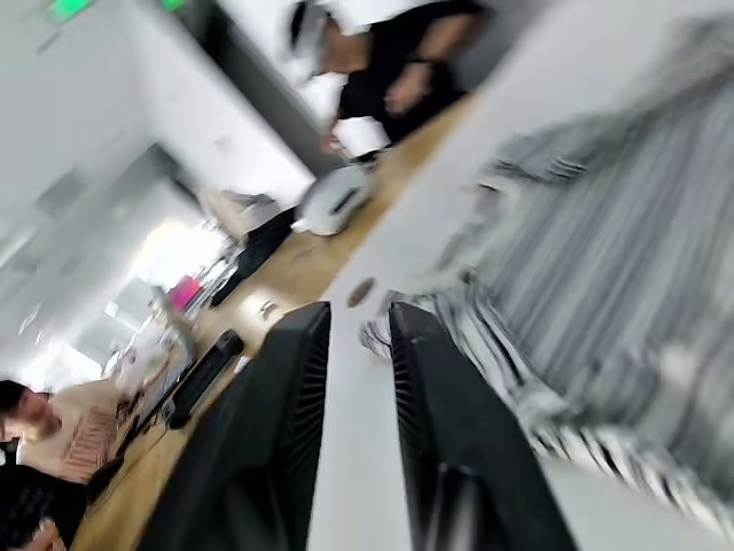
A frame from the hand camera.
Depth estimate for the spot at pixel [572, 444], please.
Approx. 0.155 m.
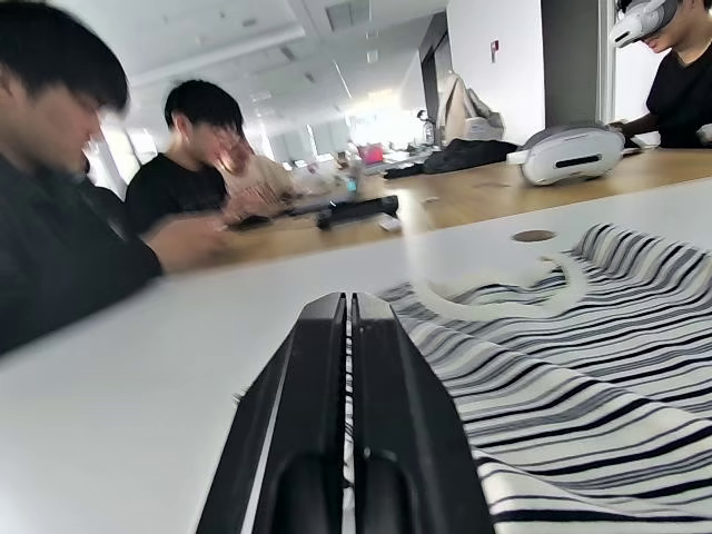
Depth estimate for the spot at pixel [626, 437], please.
Approx. 0.150 m.
